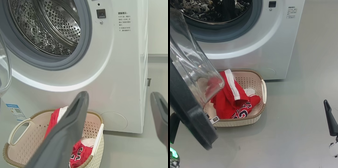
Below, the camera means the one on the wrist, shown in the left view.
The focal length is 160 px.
[request] What distance is the small blue label at <15, 111> from the camera at? Reply in plain English.
[reply] Roughly 0.734 m from the viewpoint.
[request] What distance is the grey rubber seal at <88, 30> from the camera at? Reply in plain English.
[reply] Roughly 0.431 m from the viewpoint.
[request] What distance is point <66, 70> from the camera at? Reply in plain English.
[reply] Roughly 0.520 m from the viewpoint.
[request] What distance is point <42, 132> from the camera at? Reply in plain English.
[reply] Roughly 0.615 m from the viewpoint.
[request] What distance is point <41, 54> from the camera at? Reply in plain English.
[reply] Roughly 0.558 m from the viewpoint.
